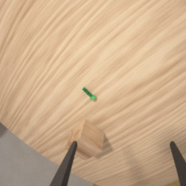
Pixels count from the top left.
What's the camera's distance to the bolt at (88, 93) in centimetres? Digits only. 22.5
Tell me: the point at (56, 25) or the cube at (86, 140), which is nearer the camera? point at (56, 25)
Distance between the cube at (86, 140) and the bolt at (88, 93) please
(in centimetres) Digits only. 7.5
Which one is more in the foreground, the point at (65, 43) or the point at (159, 172)? point at (65, 43)
Of the point at (34, 21) and the point at (14, 180), is the latter farther from the camera? (yes/no) yes
Please tell me the depth of the point at (153, 99) as seen from the camera. (in centimetres) Digits only. 21.9
